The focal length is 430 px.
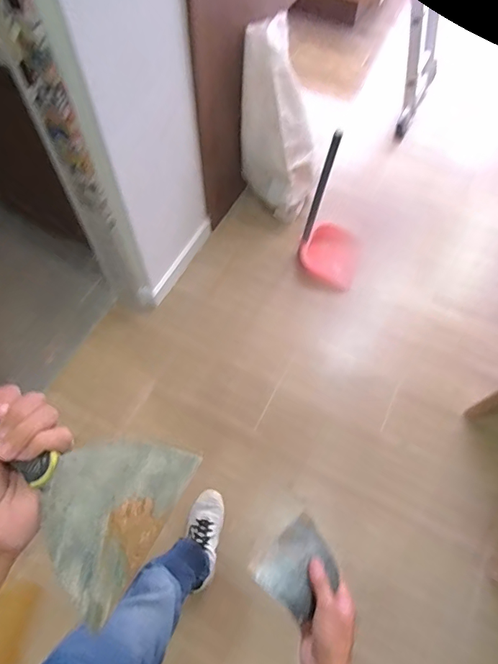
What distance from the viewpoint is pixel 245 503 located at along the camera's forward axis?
4.505ft

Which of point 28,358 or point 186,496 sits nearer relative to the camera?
point 186,496

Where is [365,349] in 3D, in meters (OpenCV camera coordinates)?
(0.438, 0.068, 1.610)

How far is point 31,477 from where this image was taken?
0.334 m

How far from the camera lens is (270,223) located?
1.927m

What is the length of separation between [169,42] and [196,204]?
57.6cm

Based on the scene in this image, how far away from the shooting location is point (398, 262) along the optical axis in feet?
6.350

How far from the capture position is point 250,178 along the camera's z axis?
1.844 metres

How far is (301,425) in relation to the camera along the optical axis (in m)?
1.449

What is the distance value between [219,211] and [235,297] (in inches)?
19.21

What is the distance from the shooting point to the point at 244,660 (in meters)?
1.165

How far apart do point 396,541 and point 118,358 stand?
3.612ft

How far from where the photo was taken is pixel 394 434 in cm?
144.5

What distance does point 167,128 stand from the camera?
1.413 meters

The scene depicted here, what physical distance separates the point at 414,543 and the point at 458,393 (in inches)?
20.43

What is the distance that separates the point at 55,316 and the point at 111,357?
1.021ft

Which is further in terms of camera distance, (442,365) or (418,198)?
(418,198)

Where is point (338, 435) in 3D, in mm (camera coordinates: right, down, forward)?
(303, 350, 1445)

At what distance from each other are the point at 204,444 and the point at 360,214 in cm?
129.8

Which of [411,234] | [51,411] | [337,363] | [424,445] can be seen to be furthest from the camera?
[411,234]

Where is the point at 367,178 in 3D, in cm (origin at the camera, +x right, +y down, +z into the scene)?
(59.5, -77.4, 214.9)

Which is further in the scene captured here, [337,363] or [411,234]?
[411,234]

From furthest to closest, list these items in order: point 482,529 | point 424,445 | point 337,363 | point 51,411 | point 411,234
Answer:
point 411,234 → point 337,363 → point 424,445 → point 482,529 → point 51,411
